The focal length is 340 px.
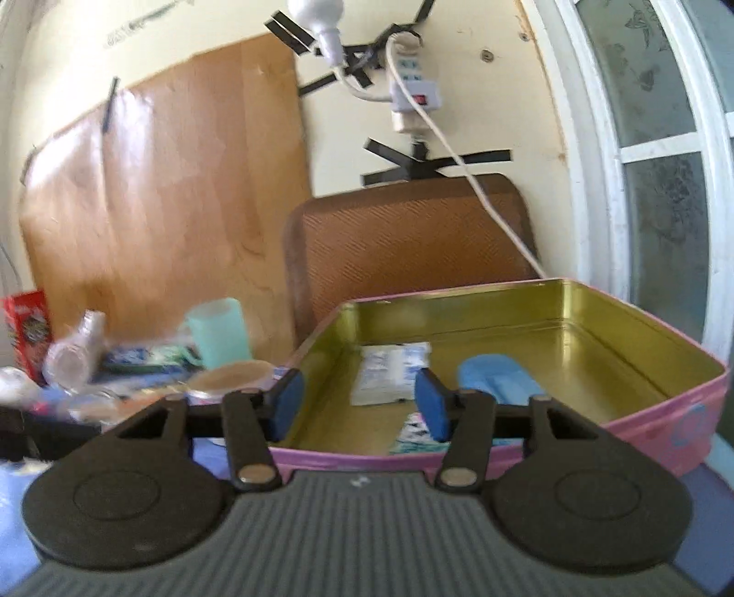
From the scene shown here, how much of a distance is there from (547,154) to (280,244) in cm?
45.7

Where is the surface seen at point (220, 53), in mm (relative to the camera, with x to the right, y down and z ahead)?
(-235, -417, 450)

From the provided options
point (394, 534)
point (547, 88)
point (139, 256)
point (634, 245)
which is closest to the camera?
point (394, 534)

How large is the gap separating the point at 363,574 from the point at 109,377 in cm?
61.5

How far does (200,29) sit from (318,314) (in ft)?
1.893

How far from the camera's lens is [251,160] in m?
0.490

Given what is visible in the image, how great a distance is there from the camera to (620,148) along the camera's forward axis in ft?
1.144

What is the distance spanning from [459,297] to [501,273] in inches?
3.59

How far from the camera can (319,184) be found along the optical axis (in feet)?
1.642

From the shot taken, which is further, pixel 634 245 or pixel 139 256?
pixel 139 256

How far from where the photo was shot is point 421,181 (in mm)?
474

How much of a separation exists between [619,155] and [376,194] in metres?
0.378

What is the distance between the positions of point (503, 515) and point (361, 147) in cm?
51.1

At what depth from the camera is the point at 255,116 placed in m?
0.472

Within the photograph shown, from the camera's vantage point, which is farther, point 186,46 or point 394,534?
point 186,46

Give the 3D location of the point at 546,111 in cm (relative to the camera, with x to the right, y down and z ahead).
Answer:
(31.5, -30.3, 44.4)

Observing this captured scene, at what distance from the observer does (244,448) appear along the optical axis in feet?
0.211

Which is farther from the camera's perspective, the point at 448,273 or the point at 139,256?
the point at 139,256

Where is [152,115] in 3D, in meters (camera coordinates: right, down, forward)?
(-0.370, -0.326, 0.480)

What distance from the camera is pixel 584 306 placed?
339 mm

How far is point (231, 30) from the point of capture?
0.446 m

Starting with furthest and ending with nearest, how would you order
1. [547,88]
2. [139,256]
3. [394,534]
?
[139,256]
[547,88]
[394,534]

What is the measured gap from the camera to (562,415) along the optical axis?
75 millimetres
